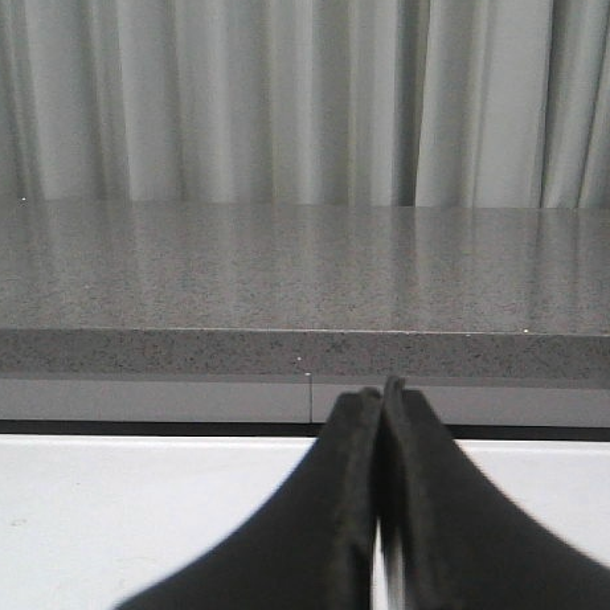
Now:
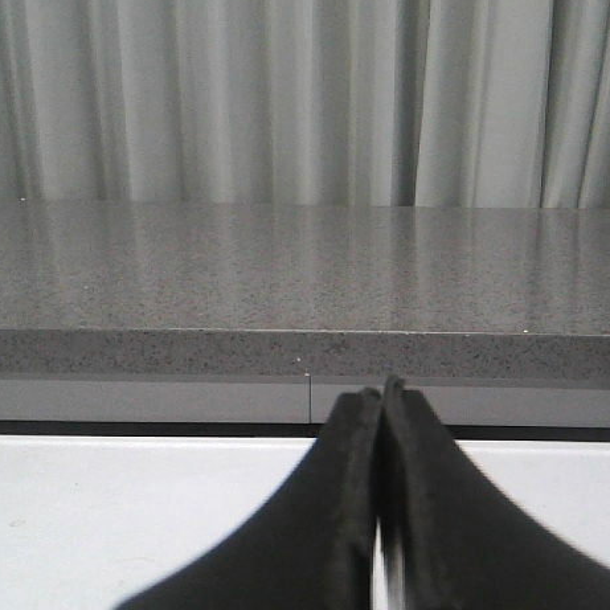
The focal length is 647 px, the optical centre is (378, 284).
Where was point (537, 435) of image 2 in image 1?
[538, 435]
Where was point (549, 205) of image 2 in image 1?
[550, 205]
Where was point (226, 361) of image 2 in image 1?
[227, 361]
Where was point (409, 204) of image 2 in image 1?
[409, 204]
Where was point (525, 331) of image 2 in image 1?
[526, 331]
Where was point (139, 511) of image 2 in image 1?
[140, 510]
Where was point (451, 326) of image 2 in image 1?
[452, 325]
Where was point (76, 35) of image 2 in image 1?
[76, 35]
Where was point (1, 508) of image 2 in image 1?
[2, 508]
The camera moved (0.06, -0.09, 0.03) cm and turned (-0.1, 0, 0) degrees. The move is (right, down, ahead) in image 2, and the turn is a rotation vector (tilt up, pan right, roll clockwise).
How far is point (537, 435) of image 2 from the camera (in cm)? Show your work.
Match in image 1: (538, 435)
Lens distortion: small
Without the rotation = (538, 435) rotated by (0.1, 0, 0) degrees = (538, 434)
Parallax in x = 538 - 537 = 1 px, too small to triangulate
Estimated depth: about 55.5 cm
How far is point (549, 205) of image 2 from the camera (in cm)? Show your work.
Match in image 1: (550, 205)
Lens distortion: small
Without the rotation = (550, 205) rotated by (0.1, 0, 0) degrees = (550, 204)
Parallax in x = 550 - 549 = 1 px, too small to triangulate
Estimated depth: about 113.7 cm
